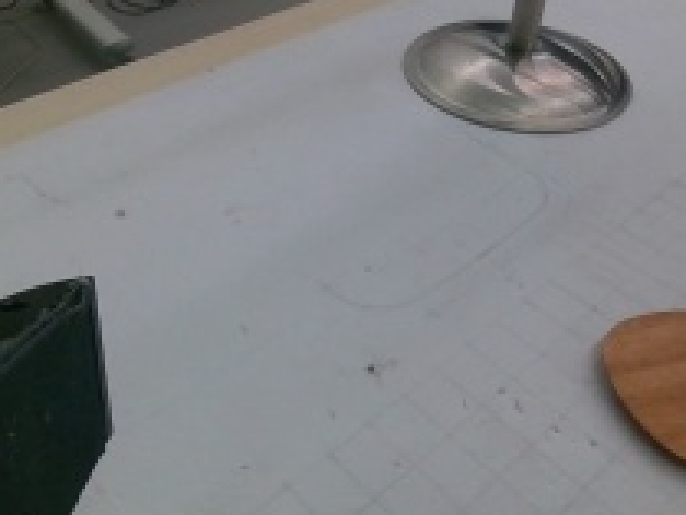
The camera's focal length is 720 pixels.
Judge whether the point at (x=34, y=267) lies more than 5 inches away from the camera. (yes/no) Yes.
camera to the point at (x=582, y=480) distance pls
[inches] The depth is 10.0 inches.
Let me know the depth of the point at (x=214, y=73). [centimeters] 46.5 centimeters.
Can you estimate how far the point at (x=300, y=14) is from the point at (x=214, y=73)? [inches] Looks like 4.2 inches.
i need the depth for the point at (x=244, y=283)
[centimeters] About 32.3 centimeters from the camera.
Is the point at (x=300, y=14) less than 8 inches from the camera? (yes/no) No.
